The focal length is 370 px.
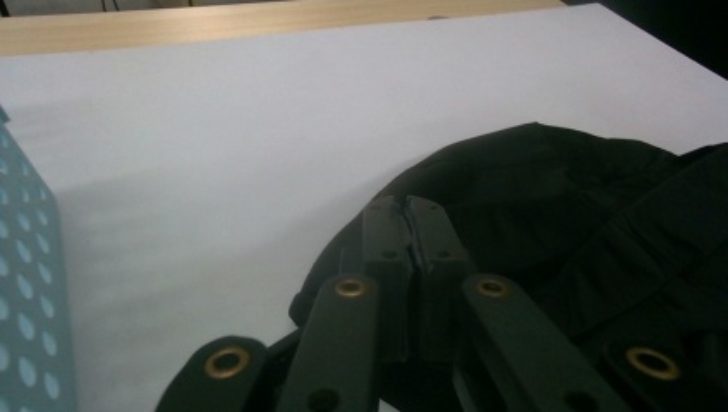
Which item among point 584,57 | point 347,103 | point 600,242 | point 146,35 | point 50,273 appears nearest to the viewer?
point 50,273

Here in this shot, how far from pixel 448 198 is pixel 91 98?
0.234 metres

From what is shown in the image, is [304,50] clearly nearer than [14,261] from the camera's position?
No

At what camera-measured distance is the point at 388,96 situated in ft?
0.957

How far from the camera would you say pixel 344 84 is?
291 mm

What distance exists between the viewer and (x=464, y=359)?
0.073 metres

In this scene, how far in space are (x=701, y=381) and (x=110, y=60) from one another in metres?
0.337

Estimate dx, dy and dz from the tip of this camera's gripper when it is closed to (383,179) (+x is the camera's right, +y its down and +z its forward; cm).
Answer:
(0.3, -2.5, 12.4)

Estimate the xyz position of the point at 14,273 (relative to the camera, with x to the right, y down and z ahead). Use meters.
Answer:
(-0.113, 0.022, 0.120)

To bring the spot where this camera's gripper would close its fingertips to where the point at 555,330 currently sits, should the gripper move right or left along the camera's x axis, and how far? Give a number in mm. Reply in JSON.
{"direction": "right", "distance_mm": 21}

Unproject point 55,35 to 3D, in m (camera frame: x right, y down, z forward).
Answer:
(-0.253, -0.140, 0.303)

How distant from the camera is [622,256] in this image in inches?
8.30

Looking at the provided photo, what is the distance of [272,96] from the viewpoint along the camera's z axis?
268 millimetres

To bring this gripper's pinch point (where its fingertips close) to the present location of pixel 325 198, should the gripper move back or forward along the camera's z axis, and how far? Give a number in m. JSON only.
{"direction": "forward", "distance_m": 0.107}

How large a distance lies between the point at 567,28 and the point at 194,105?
42.1 cm

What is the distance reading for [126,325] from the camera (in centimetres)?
16.0

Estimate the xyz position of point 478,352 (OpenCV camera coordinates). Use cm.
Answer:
(2.0, 2.6, 6.5)

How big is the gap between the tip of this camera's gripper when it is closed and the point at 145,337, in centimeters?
12.2

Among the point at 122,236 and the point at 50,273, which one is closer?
the point at 50,273

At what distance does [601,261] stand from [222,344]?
21.6 centimetres

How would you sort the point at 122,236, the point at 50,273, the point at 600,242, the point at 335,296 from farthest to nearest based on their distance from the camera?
the point at 600,242 > the point at 122,236 > the point at 50,273 > the point at 335,296

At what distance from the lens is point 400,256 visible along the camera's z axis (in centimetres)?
8.2

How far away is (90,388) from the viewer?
5.65 inches

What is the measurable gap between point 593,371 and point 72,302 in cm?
19.5

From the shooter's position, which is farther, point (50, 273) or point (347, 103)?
point (347, 103)

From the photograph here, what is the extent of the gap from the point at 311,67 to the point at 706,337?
11.96 inches

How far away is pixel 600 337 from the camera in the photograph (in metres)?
0.189
